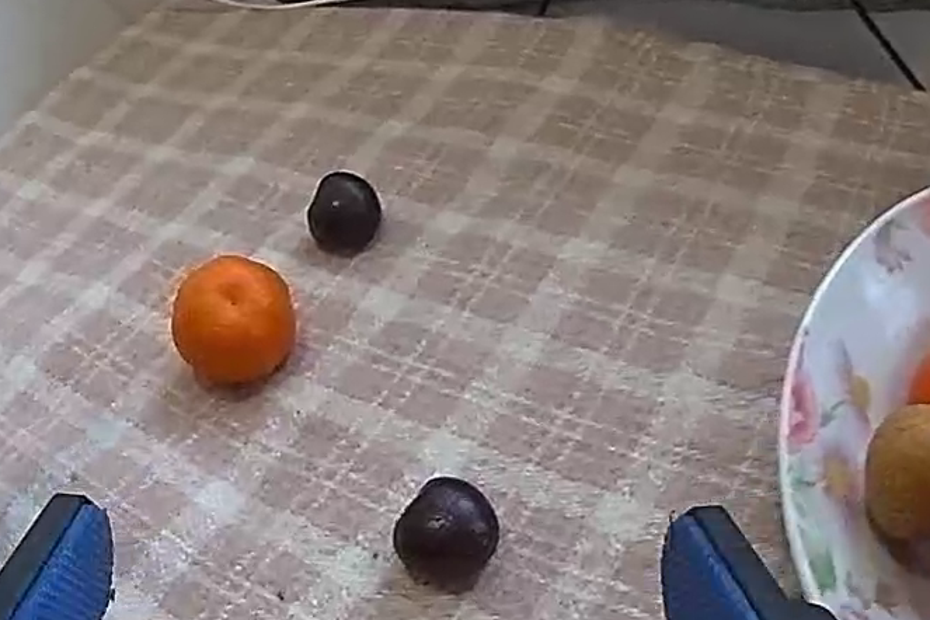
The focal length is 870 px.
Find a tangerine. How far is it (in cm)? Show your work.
Pixel: (230, 307)
Edge pixels: (233, 254), (233, 385)
Size in the image = 385 - 254 = 131 px
Actual size ≈ 3.8 cm
Distance = focal length × actual size / size in the image = 870 × 3.8 / 131 = 25.2 cm
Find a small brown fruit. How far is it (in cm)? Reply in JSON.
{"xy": [923, 460], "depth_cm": 13.6}
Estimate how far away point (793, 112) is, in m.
0.28
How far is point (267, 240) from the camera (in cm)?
30.1
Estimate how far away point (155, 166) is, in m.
0.36
